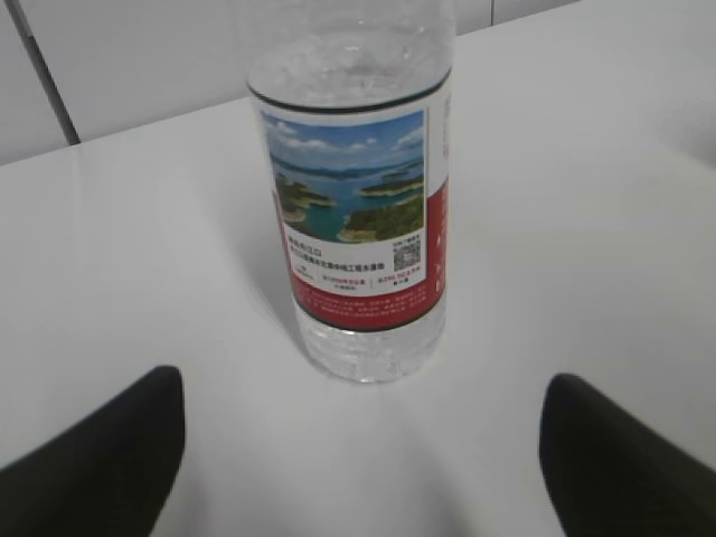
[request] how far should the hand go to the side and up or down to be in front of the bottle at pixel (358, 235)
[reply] Left: 0.3 centimeters; up: 2.0 centimeters
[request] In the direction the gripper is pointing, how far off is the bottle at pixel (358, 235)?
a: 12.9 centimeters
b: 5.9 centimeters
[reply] b
